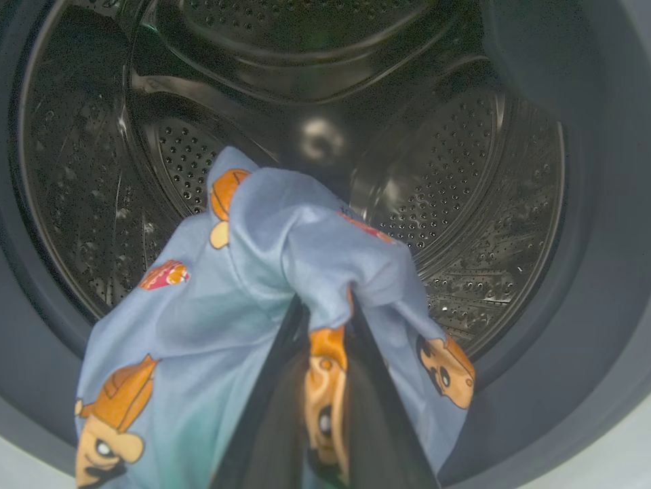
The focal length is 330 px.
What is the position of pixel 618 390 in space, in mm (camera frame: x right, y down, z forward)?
(103, 52, 112)

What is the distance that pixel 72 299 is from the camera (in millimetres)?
217

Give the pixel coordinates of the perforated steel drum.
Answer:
(475,204)

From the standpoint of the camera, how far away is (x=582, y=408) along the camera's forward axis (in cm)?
12.1

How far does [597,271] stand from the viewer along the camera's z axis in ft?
0.369

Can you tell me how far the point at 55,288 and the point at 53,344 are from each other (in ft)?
0.117

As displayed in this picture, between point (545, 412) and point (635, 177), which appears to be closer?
point (635, 177)

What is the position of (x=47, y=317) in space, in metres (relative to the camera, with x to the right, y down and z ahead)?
(-0.165, 0.043, 0.195)

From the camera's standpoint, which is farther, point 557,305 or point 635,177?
point 557,305

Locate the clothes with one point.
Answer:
(279, 257)

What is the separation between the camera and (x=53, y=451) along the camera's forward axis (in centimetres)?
16.8

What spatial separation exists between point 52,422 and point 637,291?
26.6 centimetres

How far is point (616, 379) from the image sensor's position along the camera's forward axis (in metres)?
0.110

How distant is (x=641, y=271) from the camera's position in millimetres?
94

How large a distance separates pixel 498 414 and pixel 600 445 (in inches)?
1.59

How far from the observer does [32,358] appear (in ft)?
0.585

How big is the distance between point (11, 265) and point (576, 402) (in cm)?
27.5

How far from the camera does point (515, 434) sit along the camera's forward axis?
0.145 metres
